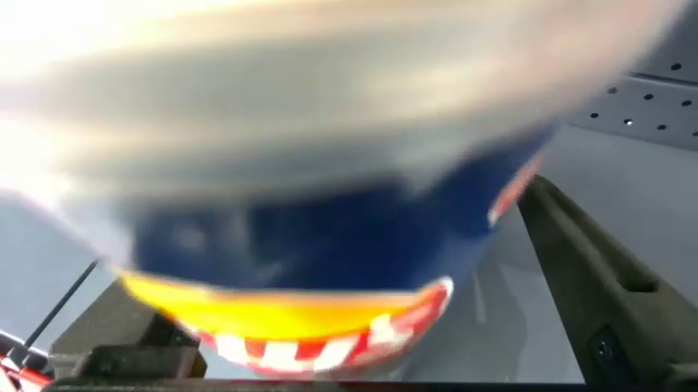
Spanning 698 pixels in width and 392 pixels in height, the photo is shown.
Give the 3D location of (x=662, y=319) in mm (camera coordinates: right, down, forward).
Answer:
(60, 24, 68)

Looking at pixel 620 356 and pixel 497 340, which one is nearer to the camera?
pixel 620 356

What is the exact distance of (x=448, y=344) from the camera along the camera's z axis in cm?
20.0

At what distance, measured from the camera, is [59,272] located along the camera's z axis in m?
0.233

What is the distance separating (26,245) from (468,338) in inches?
11.71

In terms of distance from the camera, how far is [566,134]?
1.002ft

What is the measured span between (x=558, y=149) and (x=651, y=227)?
3.33 inches

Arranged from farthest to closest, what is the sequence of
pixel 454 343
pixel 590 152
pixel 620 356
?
pixel 590 152 > pixel 454 343 > pixel 620 356

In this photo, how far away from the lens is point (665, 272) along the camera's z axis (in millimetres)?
230

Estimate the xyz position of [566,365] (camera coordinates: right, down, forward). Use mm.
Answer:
(120, 94, 195)

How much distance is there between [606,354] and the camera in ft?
0.248

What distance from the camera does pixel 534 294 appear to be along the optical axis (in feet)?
0.718

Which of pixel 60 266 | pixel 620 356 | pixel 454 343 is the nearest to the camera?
pixel 620 356

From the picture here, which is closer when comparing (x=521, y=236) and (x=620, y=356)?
(x=620, y=356)

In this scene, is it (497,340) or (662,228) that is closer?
(497,340)

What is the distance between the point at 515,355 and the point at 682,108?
9.45 inches

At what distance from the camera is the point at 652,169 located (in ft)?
0.936

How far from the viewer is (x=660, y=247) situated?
0.241m

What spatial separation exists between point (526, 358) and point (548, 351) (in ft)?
0.047

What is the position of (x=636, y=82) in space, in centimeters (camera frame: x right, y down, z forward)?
(22.0, -8.5, 26.9)

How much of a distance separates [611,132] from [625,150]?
0.065ft

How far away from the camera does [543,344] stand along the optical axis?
0.658 ft

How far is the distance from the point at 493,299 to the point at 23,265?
305mm
